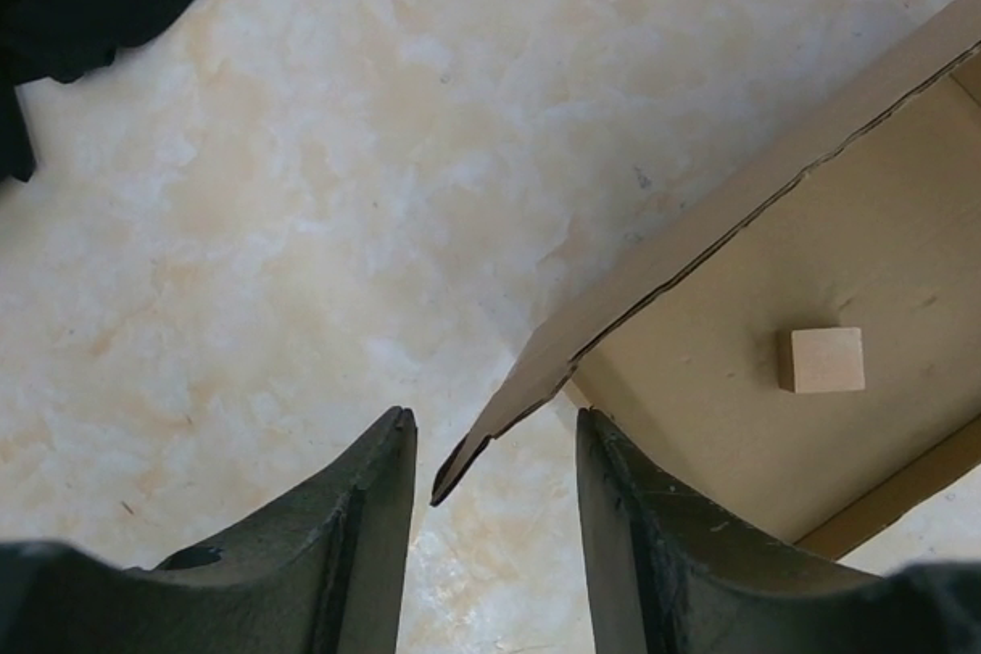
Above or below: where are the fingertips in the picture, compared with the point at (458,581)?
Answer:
Above
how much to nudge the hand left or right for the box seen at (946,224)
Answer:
Right by 17.9 cm
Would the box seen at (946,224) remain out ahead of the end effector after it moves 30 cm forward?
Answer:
No
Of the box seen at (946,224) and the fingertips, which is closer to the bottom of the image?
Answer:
The fingertips
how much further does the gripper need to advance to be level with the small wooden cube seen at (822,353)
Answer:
Roughly 8.1 cm
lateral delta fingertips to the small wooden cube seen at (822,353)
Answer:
Right by 12.2 cm
